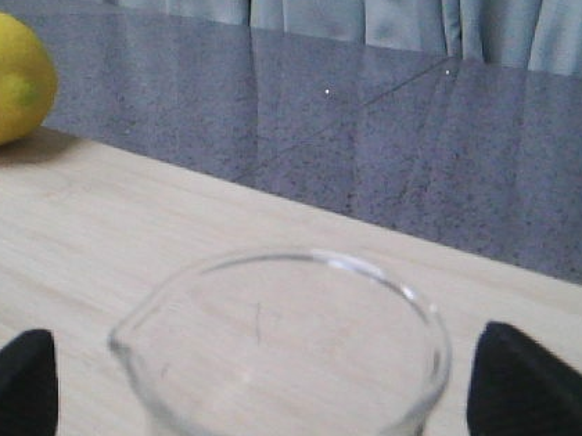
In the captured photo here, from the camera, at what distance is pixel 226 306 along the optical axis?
0.208m

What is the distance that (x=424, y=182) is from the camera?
0.332m

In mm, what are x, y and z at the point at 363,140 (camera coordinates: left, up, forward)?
(-41, 44, 381)

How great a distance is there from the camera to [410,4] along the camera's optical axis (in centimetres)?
54.5

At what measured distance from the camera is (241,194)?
27.9 centimetres

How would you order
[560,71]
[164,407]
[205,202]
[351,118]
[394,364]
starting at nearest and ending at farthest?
1. [164,407]
2. [394,364]
3. [205,202]
4. [351,118]
5. [560,71]

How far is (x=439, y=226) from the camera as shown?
291 mm

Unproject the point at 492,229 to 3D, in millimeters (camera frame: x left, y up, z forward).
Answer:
(-85, -5, 289)

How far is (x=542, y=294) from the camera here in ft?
0.703

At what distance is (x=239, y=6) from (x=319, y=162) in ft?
1.151

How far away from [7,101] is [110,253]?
0.098 meters

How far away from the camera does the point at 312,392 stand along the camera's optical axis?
0.571ft

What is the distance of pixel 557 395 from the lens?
0.090 m

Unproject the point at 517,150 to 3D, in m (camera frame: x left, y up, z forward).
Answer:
(-0.122, 0.037, 0.370)

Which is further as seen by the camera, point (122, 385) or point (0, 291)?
point (0, 291)

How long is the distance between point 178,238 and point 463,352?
0.109 m

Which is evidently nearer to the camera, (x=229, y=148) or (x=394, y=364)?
(x=394, y=364)

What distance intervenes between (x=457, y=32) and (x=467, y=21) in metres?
0.013

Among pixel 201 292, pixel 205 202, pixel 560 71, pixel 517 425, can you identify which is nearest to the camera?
pixel 517 425

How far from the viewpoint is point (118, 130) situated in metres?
0.393

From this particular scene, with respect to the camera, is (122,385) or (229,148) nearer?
(122,385)

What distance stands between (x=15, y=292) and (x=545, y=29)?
0.431 meters
